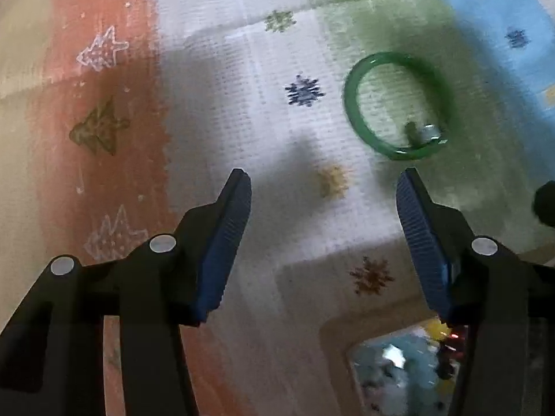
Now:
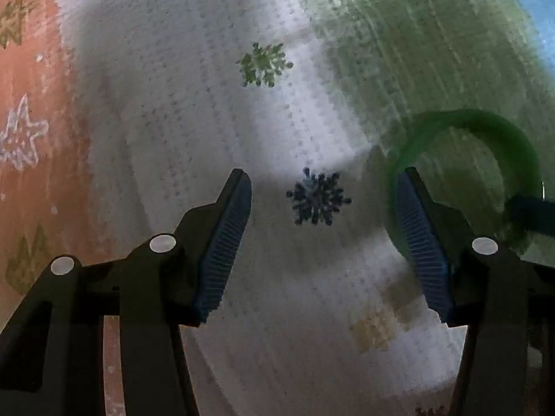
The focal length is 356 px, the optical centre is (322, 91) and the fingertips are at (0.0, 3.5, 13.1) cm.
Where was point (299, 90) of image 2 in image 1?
[298, 36]
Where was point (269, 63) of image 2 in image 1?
[282, 20]
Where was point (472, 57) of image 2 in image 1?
[406, 30]
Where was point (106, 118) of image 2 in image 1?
[174, 43]
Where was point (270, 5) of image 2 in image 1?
out of view
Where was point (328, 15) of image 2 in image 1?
[319, 0]
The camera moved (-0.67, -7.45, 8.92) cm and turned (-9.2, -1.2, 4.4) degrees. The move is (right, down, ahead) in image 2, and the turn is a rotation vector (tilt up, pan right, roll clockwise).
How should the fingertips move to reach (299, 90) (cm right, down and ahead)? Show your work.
Match in image 1: (298, 36)
Lens distortion: small
With the camera's turn undone = (298, 36) rotated by (9.2, 1.2, -4.4) degrees = (298, -23)
Disparity in y = -23 - 90 = -113 px
Pixels from centre = -23 - 91 = -114 px
Depth = (focal length * move down - pixels from centre * move ahead) / disparity = (356 * (-7.45) - (-114) * 8.92) / (-113) = (-2652.2 - (-1016.88)) / (-113) = -1635.32 / (-113) = 14.5 cm
Right of the camera = (x - centre x) * depth / focal length = (299 - 322) * 14.5 / 356 = -0.9 cm
Down from the camera = (y - centre y) * depth / focal length = (90 - 91) * 14.5 / 356 = 0.0 cm
Offset = (right, down, depth) - fingertips = (-0.9, 0.0, 14.5) - (0.0, 3.5, 13.1) = (-0.9, -3.5, 1.4) cm
Would closing now pinch that exact spot? no
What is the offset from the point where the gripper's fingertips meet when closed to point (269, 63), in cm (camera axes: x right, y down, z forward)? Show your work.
Match in image 1: (282, 20)
Lens distortion: small
With the camera's turn undone = (282, 20) rotated by (9.2, 1.2, -4.4) degrees = (280, -38)
Disparity in y = -38 - 63 = -101 px
Pixels from centre = -38 - 91 = -129 px
Depth = (focal length * move down - pixels from centre * move ahead) / disparity = (356 * (-7.45) - (-129) * 8.92) / (-101) = (-2652.2 - (-1150.68)) / (-101) = -1501.52 / (-101) = 14.9 cm
Right of the camera = (x - centre x) * depth / focal length = (269 - 322) * 14.9 / 356 = -2.2 cm
Down from the camera = (y - centre y) * depth / focal length = (63 - 91) * 14.9 / 356 = -1.2 cm
Offset = (right, down, depth) - fingertips = (-2.2, -1.2, 14.9) - (0.0, 3.5, 13.1) = (-2.2, -4.7, 1.8) cm
Would closing now pinch that exact spot? no
